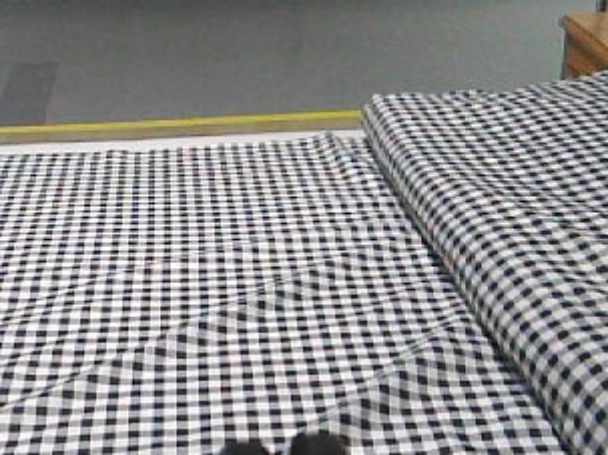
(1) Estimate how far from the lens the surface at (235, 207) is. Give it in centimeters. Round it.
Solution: Approximately 129 centimeters
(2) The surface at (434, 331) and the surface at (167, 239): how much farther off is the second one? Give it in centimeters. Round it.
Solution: Approximately 21 centimeters
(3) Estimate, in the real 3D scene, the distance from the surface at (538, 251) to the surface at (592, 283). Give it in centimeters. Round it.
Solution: Approximately 8 centimeters
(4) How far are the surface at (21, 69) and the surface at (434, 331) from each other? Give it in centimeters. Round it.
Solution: Approximately 305 centimeters
